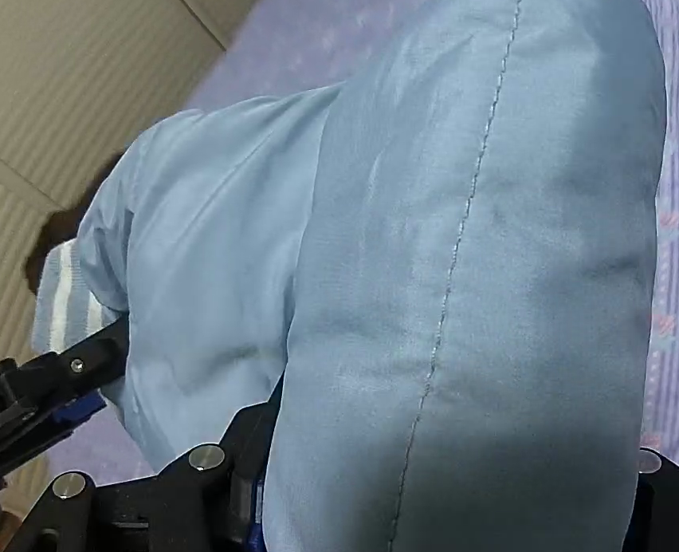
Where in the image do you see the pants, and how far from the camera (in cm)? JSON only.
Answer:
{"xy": [466, 258], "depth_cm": 6.7}

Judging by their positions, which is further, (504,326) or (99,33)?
(99,33)

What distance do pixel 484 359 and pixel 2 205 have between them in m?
1.518

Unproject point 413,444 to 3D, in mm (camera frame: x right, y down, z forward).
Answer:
(9, 23, 62)

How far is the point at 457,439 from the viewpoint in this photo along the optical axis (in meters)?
0.061

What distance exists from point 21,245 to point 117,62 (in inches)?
25.22

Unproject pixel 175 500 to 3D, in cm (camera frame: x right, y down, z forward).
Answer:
(-2.8, 3.6, 7.1)

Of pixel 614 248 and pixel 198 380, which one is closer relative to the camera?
pixel 614 248

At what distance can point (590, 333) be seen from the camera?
0.062 m

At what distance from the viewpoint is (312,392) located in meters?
0.076

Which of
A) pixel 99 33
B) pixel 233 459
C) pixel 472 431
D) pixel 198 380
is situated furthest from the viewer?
pixel 99 33

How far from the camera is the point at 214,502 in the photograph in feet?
0.247

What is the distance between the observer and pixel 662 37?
379mm

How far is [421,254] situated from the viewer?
7.0 centimetres

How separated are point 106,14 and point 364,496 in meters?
1.682

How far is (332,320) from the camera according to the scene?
7.9 cm

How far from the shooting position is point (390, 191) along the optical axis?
7.7 cm
